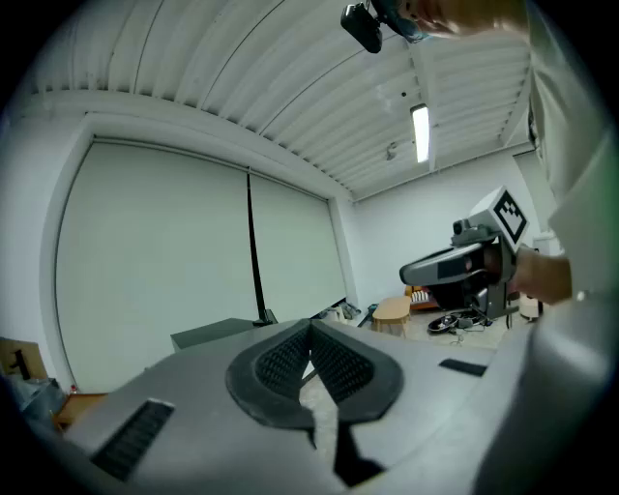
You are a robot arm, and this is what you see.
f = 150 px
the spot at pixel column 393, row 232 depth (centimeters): 293.3
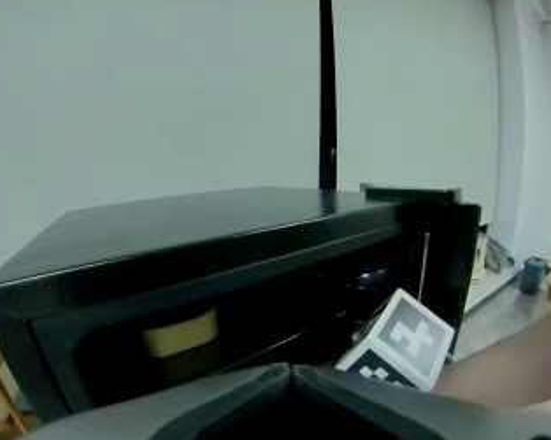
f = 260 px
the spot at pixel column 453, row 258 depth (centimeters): 26.4
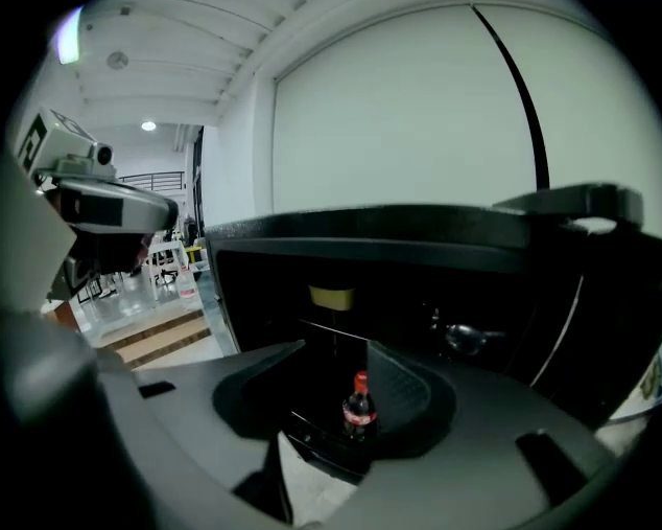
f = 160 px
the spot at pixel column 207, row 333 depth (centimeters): 142.1
